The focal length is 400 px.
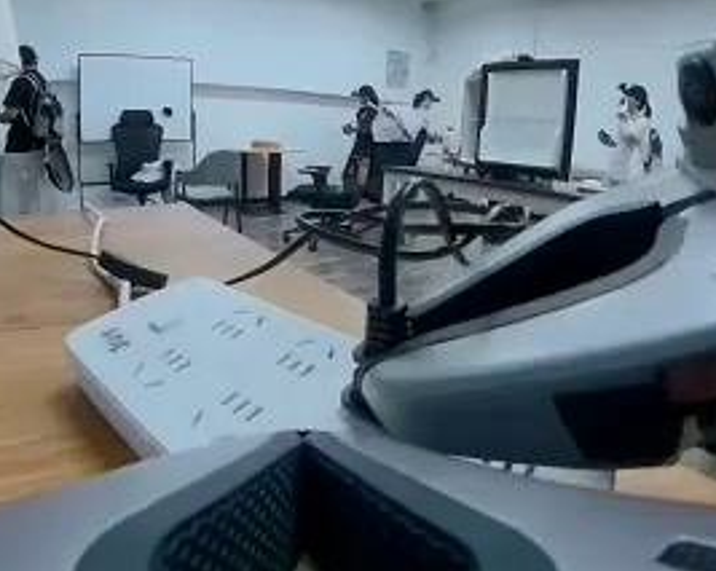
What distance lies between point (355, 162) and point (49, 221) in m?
2.842

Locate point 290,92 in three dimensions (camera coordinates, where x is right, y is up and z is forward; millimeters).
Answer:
(-765, 2270, 4368)

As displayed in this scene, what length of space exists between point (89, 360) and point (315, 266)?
2.648m

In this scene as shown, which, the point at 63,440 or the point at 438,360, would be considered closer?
the point at 438,360

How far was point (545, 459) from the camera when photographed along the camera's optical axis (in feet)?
0.262

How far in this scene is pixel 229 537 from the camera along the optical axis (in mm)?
75

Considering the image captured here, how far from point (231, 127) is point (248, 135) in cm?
21.3

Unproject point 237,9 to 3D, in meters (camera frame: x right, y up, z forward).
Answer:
(-1.279, 3.015, 3.680)

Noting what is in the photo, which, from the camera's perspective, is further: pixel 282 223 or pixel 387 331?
pixel 282 223

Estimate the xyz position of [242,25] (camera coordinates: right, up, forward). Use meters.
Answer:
(-1.230, 2.852, 3.771)

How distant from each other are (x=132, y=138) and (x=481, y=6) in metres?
4.559

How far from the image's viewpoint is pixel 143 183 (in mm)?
3334

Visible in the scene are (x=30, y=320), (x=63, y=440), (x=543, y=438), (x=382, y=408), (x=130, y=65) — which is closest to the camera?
(x=543, y=438)

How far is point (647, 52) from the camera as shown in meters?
3.327

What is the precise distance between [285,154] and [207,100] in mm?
1075

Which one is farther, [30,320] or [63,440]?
[30,320]

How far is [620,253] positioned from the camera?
0.346ft

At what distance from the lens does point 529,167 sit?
4.788 feet

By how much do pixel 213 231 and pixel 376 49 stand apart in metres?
5.324

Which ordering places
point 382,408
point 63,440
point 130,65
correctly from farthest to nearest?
point 130,65 → point 63,440 → point 382,408

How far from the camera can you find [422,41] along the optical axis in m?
5.151

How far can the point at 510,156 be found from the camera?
4.948ft

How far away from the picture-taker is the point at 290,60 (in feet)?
13.875
